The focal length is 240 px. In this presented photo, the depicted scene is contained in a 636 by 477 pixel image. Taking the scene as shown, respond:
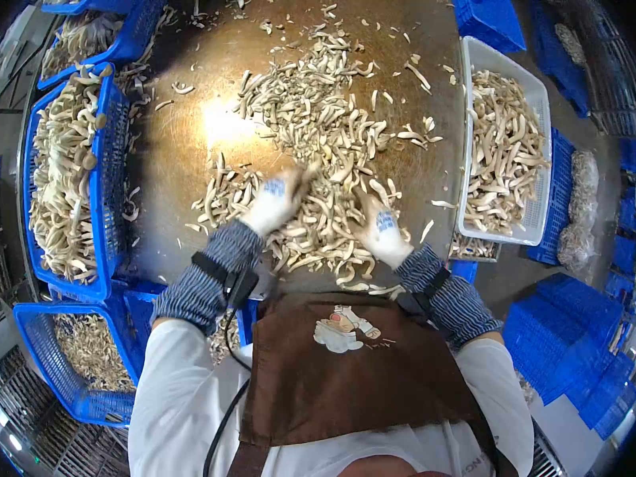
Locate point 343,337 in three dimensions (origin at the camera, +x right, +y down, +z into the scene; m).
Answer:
(0.038, 0.146, 0.339)

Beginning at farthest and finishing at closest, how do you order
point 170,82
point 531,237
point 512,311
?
point 512,311 > point 531,237 > point 170,82

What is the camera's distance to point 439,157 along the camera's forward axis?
52.8 cm

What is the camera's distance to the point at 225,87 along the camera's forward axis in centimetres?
46.2

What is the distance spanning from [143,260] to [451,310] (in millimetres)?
750

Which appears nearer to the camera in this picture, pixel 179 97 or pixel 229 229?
pixel 229 229

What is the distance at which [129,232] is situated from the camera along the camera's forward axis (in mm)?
529

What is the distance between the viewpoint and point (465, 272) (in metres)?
1.261

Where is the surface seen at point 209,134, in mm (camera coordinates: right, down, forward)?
(-250, -244, 490)

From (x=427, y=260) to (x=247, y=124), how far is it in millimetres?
471

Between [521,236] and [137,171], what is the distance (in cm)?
117.7

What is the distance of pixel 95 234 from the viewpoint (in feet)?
1.189

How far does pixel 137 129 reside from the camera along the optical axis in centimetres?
46.5

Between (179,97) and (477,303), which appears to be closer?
(477,303)

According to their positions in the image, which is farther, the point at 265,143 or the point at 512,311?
the point at 512,311

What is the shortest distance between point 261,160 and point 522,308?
7.164 feet

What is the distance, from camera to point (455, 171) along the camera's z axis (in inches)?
21.07

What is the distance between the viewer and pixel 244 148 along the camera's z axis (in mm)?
502

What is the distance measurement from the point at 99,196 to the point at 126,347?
0.465 m

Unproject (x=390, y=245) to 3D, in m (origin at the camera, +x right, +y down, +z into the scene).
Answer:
(0.134, 0.014, 0.438)

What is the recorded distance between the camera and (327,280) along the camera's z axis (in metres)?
0.581

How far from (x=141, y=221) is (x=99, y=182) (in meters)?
0.185

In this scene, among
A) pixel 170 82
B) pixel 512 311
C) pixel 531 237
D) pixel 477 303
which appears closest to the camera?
pixel 477 303
